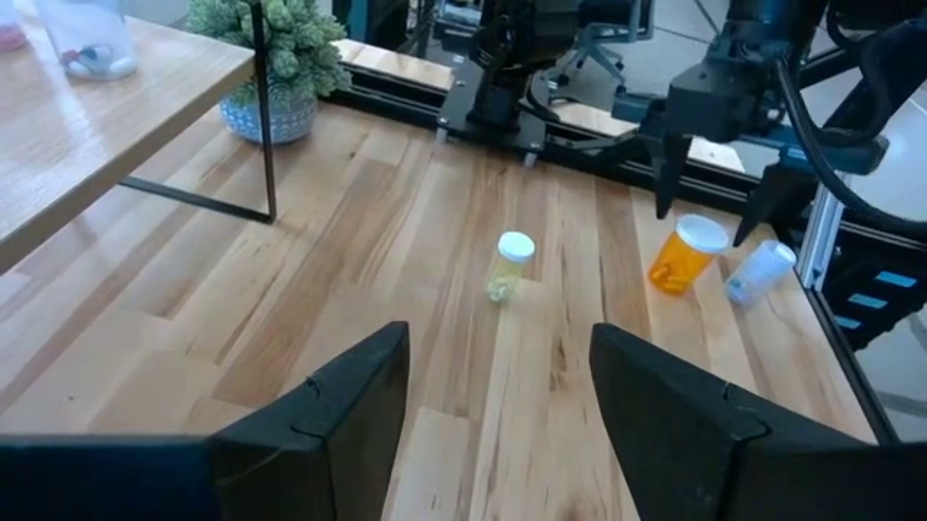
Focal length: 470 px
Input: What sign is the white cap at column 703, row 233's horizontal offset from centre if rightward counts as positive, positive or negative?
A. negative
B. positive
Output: B
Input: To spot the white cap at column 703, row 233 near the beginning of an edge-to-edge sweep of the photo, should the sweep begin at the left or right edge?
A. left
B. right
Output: B
